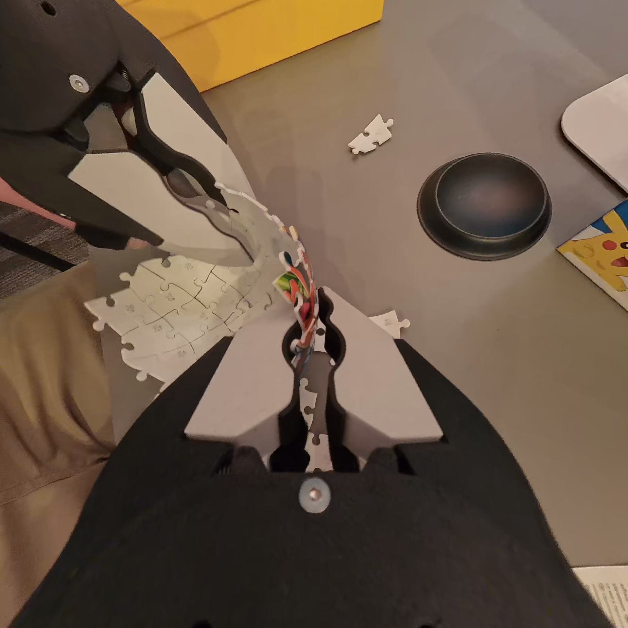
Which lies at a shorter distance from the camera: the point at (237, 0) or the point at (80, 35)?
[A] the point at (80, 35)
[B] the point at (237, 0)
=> [A] the point at (80, 35)
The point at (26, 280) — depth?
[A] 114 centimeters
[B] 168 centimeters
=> [A] 114 centimeters
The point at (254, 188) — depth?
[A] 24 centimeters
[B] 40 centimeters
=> [A] 24 centimeters
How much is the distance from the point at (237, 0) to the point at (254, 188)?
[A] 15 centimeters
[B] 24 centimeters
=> [A] 15 centimeters
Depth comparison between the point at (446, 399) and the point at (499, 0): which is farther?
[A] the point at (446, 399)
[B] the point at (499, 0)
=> [B] the point at (499, 0)
